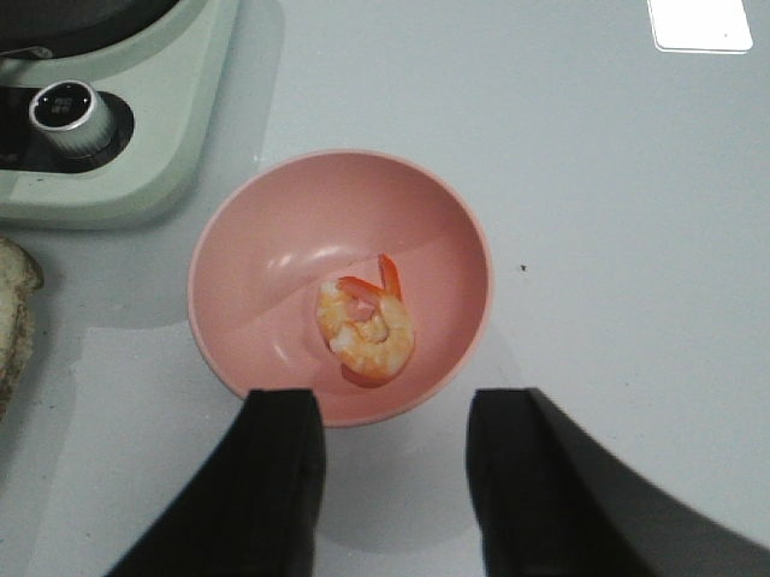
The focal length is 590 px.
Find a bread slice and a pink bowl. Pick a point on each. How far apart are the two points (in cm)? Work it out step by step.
Bread slice: pixel (19, 269), depth ~ 29.4 cm
Pink bowl: pixel (314, 219), depth ~ 31.4 cm
Difference across the image ~ 14.5 cm
Depth difference = 31.4 - 29.4 = 2.0 cm
Total distance = sqrt(difference across the image**2 + depth difference**2) = sqrt(14.5**2 + 2.0**2) = 14.6 cm
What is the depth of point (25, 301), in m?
0.291
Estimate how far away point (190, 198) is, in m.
0.354
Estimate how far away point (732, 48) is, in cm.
39.6
